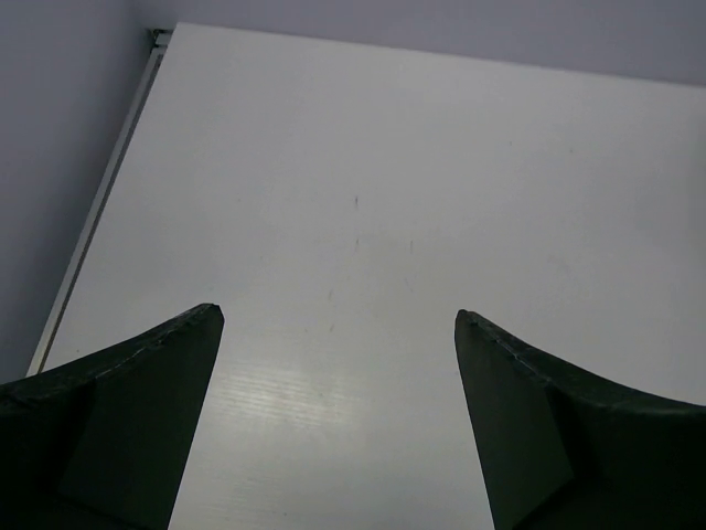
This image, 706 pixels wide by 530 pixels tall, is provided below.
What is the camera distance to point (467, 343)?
13.3 cm

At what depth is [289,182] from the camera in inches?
20.99

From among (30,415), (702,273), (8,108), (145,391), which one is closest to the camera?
(30,415)

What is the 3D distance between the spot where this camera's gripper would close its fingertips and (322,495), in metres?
0.326

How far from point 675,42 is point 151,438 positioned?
75.5 centimetres

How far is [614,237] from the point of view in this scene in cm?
52.3

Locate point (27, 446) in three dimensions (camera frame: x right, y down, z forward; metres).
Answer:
(-0.048, 0.026, 0.063)

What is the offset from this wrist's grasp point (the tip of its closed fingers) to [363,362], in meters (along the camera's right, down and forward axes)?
(0.017, 0.082, 0.306)

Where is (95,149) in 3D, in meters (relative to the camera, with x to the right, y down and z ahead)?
(-0.332, -0.154, 0.553)

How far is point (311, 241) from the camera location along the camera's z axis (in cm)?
50.5

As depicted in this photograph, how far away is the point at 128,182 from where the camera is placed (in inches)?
20.65

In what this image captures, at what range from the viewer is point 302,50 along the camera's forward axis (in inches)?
24.28

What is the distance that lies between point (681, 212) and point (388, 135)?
38.2 centimetres

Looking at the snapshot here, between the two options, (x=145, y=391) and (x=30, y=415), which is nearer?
(x=30, y=415)

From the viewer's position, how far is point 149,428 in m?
0.101

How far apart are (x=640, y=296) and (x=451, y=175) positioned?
0.261 m

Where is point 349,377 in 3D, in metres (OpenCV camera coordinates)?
(-0.004, 0.112, 0.450)

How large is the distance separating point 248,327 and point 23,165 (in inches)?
11.52

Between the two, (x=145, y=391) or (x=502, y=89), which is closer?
(x=145, y=391)

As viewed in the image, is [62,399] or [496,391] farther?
[496,391]

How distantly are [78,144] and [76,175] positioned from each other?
0.127ft

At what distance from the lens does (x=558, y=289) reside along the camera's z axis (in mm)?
495

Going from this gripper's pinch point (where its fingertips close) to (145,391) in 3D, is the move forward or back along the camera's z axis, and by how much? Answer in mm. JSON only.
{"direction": "back", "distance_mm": 51}

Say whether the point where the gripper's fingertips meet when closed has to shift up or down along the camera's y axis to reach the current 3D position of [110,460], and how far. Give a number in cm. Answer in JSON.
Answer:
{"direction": "down", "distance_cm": 2.1}

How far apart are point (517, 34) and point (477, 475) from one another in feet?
1.836

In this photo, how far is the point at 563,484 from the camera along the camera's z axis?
0.238 ft

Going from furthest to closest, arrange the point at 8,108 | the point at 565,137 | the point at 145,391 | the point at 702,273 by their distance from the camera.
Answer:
the point at 565,137
the point at 702,273
the point at 8,108
the point at 145,391
